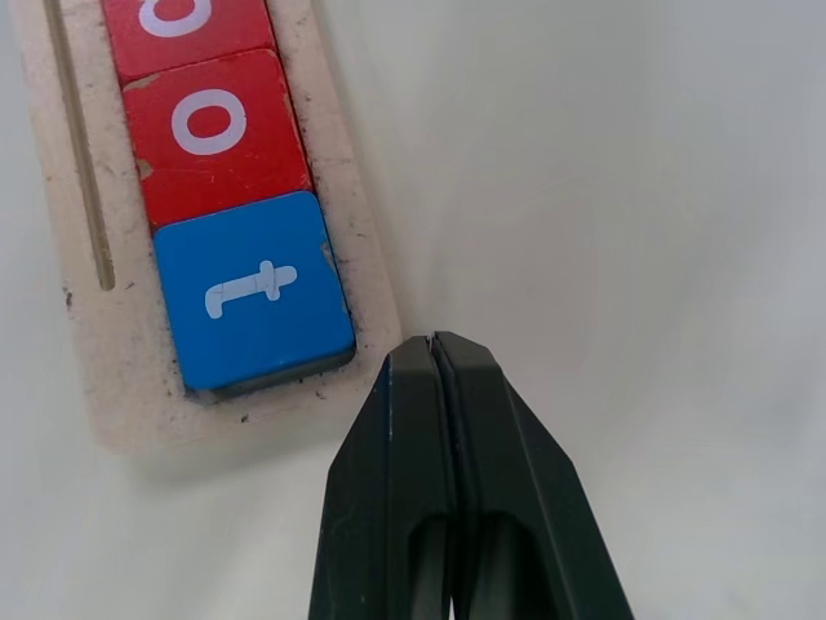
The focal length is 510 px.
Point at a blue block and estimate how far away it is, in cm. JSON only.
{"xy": [256, 306], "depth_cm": 9.5}
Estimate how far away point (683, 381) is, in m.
0.11
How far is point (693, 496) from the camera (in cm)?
10.9
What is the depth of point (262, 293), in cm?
9.6
